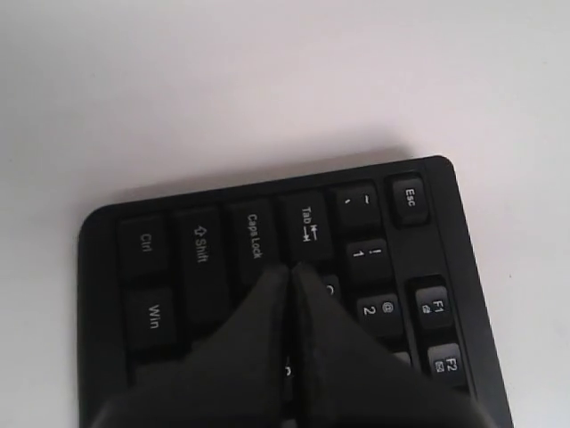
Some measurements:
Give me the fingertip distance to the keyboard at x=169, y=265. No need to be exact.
About 2 in.
